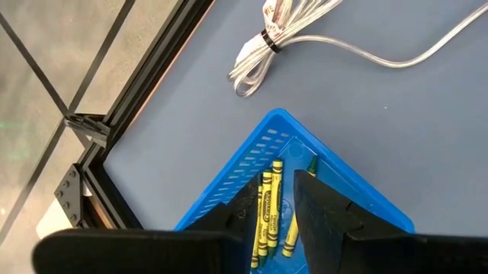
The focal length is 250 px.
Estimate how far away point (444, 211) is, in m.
0.176
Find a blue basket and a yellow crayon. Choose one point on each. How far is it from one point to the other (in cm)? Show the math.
Blue basket: at (280, 139), depth: about 20.8 cm
Yellow crayon: at (277, 176), depth: about 21.7 cm
Difference across the image: about 3.2 cm
Depth difference = 21.7 - 20.8 = 0.9 cm
Total distance = sqrt(difference across the image^2 + depth difference^2) = sqrt(3.2^2 + 0.9^2) = 3.3 cm
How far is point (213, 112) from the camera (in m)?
0.252
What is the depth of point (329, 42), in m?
0.188
